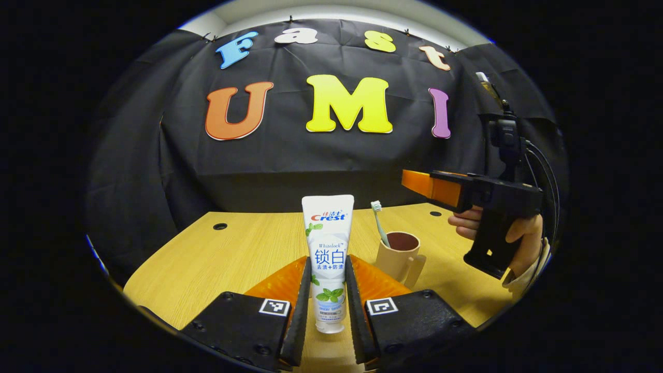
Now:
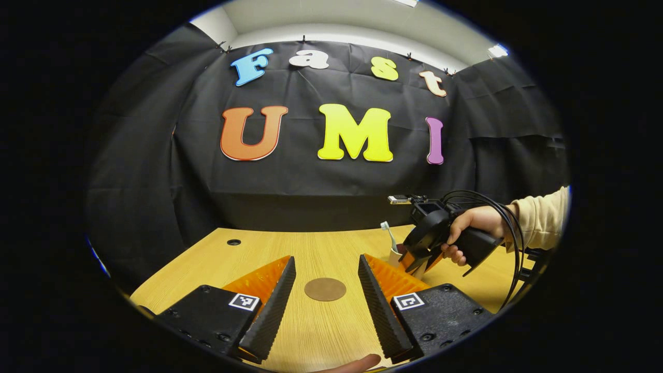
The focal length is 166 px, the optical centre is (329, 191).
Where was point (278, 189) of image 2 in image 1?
[265, 167]
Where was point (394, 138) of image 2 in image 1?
[394, 108]
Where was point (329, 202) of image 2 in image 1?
[321, 179]
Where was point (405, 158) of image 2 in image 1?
[407, 130]
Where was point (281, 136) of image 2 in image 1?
[266, 111]
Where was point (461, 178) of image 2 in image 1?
[469, 155]
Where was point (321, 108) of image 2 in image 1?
[309, 79]
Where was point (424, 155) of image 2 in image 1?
[429, 128]
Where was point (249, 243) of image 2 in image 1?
[235, 226]
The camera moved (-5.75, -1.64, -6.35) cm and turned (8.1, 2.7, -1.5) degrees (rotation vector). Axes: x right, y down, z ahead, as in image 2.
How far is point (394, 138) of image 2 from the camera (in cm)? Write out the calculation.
Same point in image 1: (394, 108)
Lens distortion: too large to triangulate
Depth: about 70.3 cm
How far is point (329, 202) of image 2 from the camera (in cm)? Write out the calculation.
Same point in image 1: (321, 179)
Lens distortion: small
Corrected for the turn = (321, 179) rotated by (-8.1, -2.7, 1.5) degrees = (313, 202)
Shift in x = 313 - 329 = -16 px
Pixels from centre = 313 - 329 = -16 px
Depth = (focal length * move right - pixels from centre * move ahead) / shift = (166 * (-5.75) - (-16) * (-6.35)) / (-16) = (-954.5 - 101.6) / (-16) = -1056.1 / (-16) = 66.0 cm
